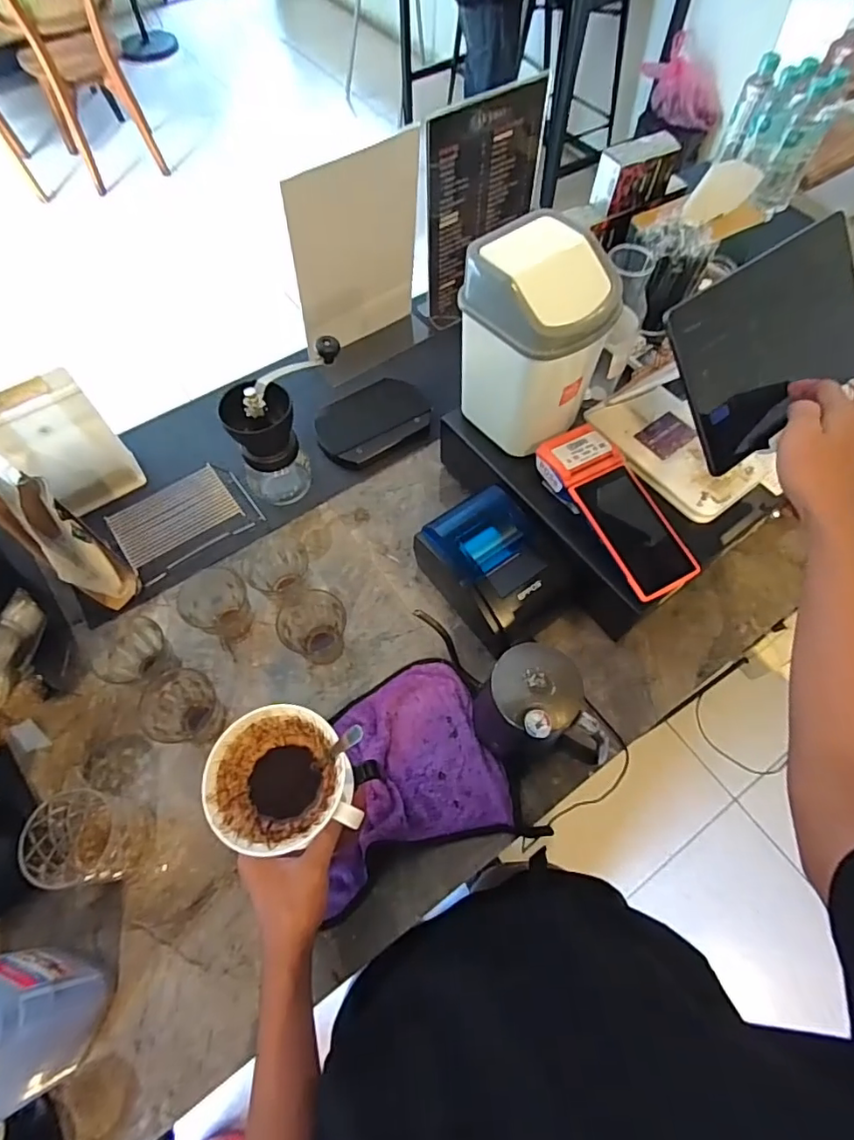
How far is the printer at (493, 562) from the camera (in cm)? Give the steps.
Edge pixels: (430, 521), (531, 639)
Actual size: about 19.3 cm
Size in the image = sqrt((531 - 430)^2 + (639 - 521)^2) = 155 px
Focal length: about 550 px
Distance from the camera = focal length * actual size / size in the image = 550 * 19.3 / 155 = 68.5 cm
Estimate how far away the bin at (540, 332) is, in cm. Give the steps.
Edge pixels: (534, 210), (534, 453)
Actual size: about 27.7 cm
Size in the image = 453 - 210 = 243 px
Distance from the camera = focal length * actual size / size in the image = 550 * 27.7 / 243 = 62.7 cm
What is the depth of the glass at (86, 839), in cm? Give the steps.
Edge pixels: (19, 838), (153, 837)
Actual size: about 13.4 cm
Size in the image = sqrt((153 - 19)^2 + (838 - 837)^2) = 134 px
Distance from the camera = focal length * actual size / size in the image = 550 * 13.4 / 134 = 55.0 cm
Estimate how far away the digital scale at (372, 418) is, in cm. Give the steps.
Edge pixels: (321, 450), (426, 398)
Actual size: about 18.0 cm
Size in the image = sqrt((426 - 321)^2 + (450 - 398)^2) = 117 px
Distance from the camera = focal length * actual size / size in the image = 550 * 18.0 / 117 = 84.6 cm
